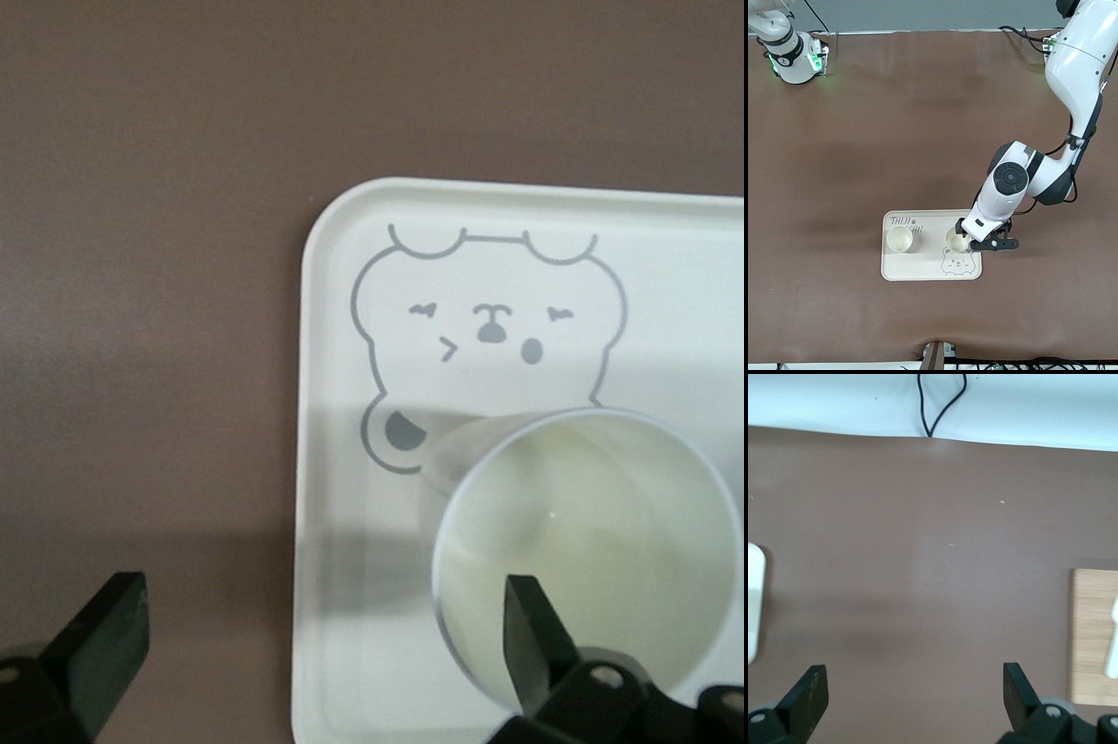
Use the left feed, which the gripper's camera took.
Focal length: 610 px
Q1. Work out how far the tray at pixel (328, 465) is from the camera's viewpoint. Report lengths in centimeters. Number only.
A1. 21.8

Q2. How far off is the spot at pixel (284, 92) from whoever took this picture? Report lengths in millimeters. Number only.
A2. 219

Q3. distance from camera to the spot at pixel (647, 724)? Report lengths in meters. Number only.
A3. 0.098

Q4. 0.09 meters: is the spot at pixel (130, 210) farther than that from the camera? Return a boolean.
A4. True

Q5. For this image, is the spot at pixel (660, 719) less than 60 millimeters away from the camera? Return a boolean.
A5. False

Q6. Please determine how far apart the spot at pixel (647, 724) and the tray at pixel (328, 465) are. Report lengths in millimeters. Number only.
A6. 136

